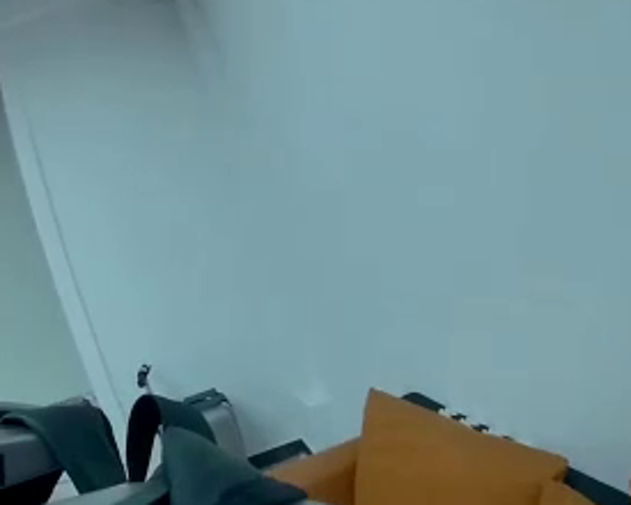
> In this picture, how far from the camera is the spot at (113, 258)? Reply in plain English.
Around 5 ft.
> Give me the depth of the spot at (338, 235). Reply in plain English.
Approximately 4 ft.
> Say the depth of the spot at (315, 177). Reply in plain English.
4 ft from the camera.
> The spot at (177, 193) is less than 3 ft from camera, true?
No.
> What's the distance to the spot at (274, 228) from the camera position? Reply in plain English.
Depth: 5 ft.
